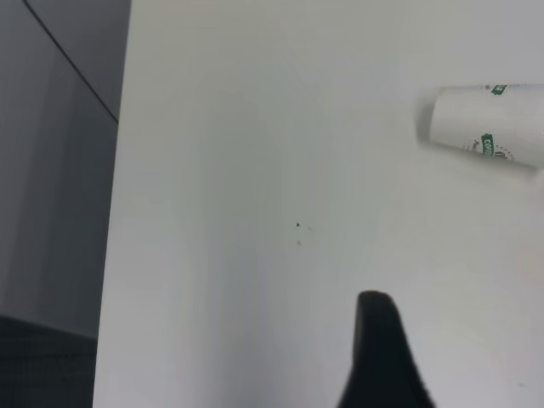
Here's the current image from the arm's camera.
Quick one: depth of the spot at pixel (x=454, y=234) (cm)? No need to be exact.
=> Roughly 54 cm.
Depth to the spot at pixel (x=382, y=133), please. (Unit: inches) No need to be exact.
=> Roughly 23 in.
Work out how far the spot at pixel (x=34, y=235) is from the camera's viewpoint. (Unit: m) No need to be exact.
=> Roughly 0.84 m.
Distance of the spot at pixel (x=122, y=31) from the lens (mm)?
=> Roughly 1065 mm.
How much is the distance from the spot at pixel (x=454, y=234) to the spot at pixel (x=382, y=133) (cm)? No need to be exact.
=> Roughly 14 cm.
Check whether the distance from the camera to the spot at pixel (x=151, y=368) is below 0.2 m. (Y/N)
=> N.
